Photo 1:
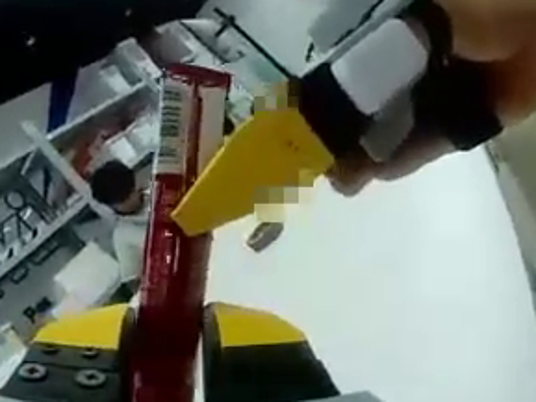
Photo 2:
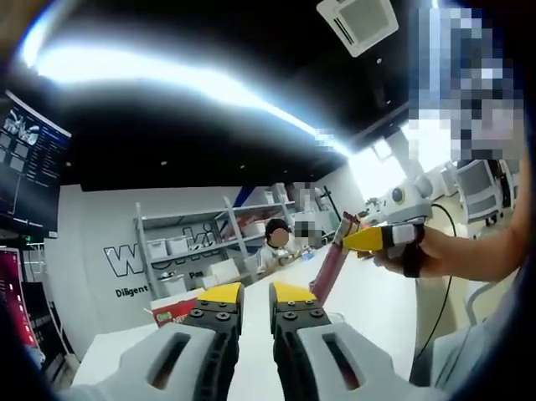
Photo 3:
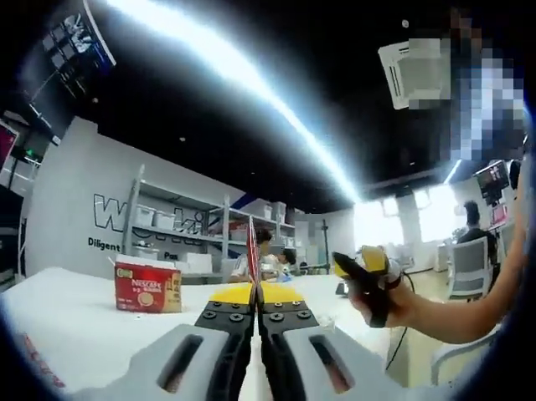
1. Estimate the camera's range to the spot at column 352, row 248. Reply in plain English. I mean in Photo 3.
The camera is separated from the spot at column 352, row 248 by 506.5 cm.
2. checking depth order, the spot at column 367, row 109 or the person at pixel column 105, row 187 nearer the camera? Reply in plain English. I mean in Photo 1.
When the spot at column 367, row 109 and the person at pixel column 105, row 187 are compared by distance to the camera, the closer is the spot at column 367, row 109.
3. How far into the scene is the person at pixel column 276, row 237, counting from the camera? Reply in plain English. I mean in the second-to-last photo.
The distance between the camera and the person at pixel column 276, row 237 comes out to 172.2 cm.
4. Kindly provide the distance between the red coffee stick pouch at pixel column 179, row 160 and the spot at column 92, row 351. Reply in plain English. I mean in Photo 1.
The 3D distance between the red coffee stick pouch at pixel column 179, row 160 and the spot at column 92, row 351 comes to 6.8 cm.
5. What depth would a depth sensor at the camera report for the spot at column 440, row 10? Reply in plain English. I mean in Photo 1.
The camera is separated from the spot at column 440, row 10 by 14.8 cm.
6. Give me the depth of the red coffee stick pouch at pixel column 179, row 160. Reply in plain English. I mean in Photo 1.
Judging by eye, the red coffee stick pouch at pixel column 179, row 160 is 12.7 cm from the camera.
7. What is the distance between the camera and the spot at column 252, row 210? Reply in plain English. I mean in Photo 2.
The estimated depth of the spot at column 252, row 210 from the camera is 371.0 cm.
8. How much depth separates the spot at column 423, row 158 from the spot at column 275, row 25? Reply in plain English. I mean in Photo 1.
Depth-wise, the spot at column 275, row 25 exceeds the spot at column 423, row 158 by 525.3 cm.
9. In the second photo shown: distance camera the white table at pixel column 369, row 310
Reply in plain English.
The distance from the camera to the white table at pixel column 369, row 310 is 33.2 cm.
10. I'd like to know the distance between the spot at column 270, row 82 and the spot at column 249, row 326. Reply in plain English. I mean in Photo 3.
In the real scene, the spot at column 270, row 82 and the spot at column 249, row 326 are separated by 225.3 cm, point to point.
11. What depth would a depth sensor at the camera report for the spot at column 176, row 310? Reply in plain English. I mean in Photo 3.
The camera is separated from the spot at column 176, row 310 by 48.7 cm.
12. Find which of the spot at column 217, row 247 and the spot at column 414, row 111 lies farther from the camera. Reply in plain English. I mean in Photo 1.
Of the pair the spot at column 217, row 247 and the spot at column 414, row 111, the one farther out is the spot at column 217, row 247.
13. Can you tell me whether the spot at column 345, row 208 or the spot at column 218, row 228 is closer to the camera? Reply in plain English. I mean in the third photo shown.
Looking at the spot at column 345, row 208 and the spot at column 218, row 228, the camera sits closer to the spot at column 218, row 228.
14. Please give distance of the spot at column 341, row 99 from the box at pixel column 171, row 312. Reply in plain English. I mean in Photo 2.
Taking depth into account, the spot at column 341, row 99 and the box at pixel column 171, row 312 are 370.8 cm apart.
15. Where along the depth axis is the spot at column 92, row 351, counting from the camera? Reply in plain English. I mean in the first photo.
The photo places the spot at column 92, row 351 at a depth of 8.4 cm.
